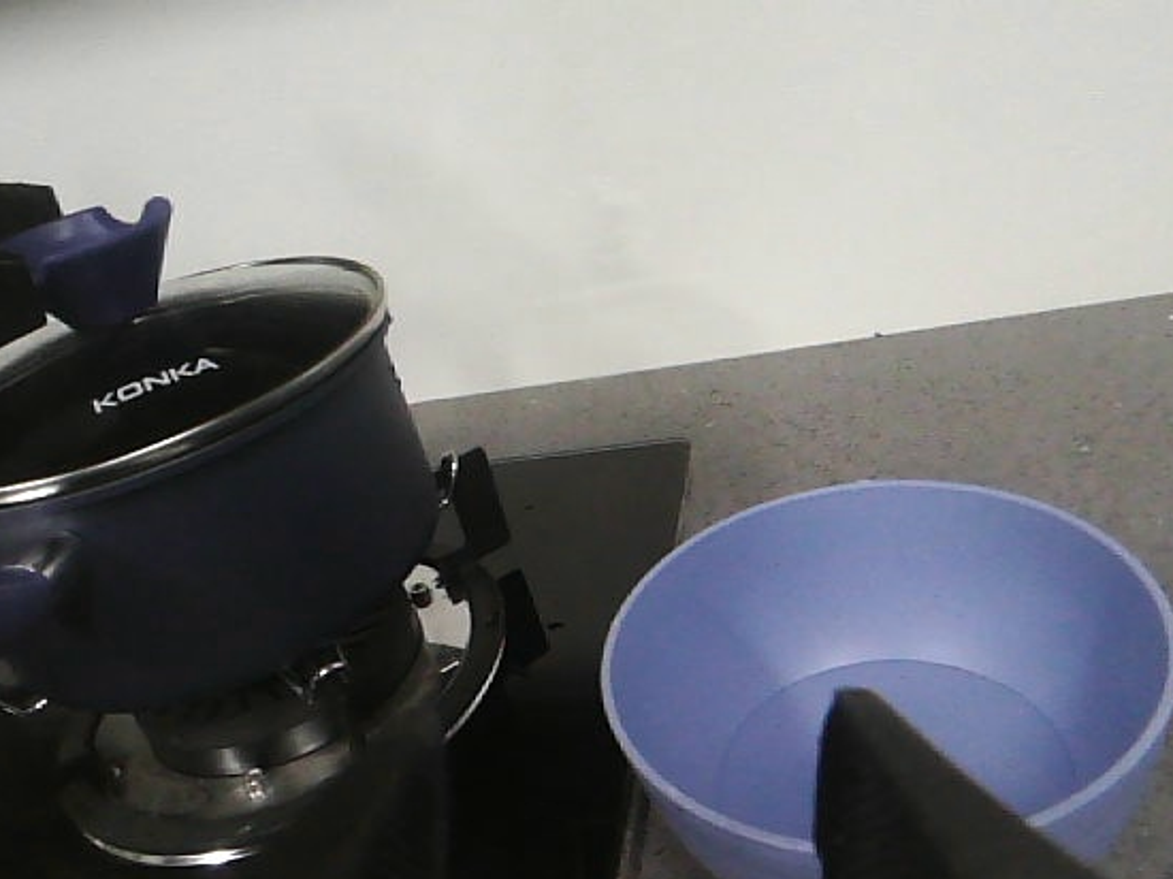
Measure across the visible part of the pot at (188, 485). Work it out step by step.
True size ≈ 13.3 cm
Edge pixels: (124, 322), (220, 689)
Size in pixels = sqrt((220 - 124)^2 + (689 - 322)^2) = 379 px
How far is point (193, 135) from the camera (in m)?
0.584
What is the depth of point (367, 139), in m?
0.578
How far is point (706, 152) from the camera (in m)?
0.572
